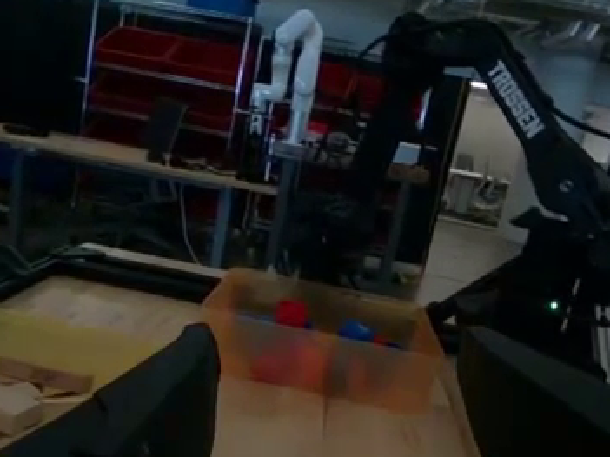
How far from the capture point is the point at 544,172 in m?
0.574

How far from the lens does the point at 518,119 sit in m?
0.599

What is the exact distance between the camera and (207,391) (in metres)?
0.093

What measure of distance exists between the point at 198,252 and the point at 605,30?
3911mm

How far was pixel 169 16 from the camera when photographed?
161.42 inches

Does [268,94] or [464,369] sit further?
[268,94]

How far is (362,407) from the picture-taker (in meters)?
0.566

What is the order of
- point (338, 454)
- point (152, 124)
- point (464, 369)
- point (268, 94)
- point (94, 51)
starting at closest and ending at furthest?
point (464, 369) < point (338, 454) < point (268, 94) < point (152, 124) < point (94, 51)

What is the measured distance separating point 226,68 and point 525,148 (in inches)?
149.14

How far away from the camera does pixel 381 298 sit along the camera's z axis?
752 millimetres

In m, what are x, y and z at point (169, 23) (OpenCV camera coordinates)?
(-0.982, -1.477, 4.108)

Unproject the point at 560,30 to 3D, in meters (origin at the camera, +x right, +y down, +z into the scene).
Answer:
(2.165, -1.676, 4.875)

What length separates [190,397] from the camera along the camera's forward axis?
82 mm

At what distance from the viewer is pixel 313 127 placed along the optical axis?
9.550ft

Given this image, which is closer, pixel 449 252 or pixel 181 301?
pixel 181 301

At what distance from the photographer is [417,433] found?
0.535m

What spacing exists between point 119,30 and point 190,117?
2.669 ft

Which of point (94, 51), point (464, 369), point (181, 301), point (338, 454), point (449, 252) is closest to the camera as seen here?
point (464, 369)

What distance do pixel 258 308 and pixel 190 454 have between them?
2.206 feet

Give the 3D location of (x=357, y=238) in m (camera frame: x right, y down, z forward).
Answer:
(0.068, 0.014, 0.744)

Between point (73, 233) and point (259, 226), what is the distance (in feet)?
4.085

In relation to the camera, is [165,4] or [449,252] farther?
[449,252]

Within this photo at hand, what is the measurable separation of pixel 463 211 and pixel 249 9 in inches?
95.45
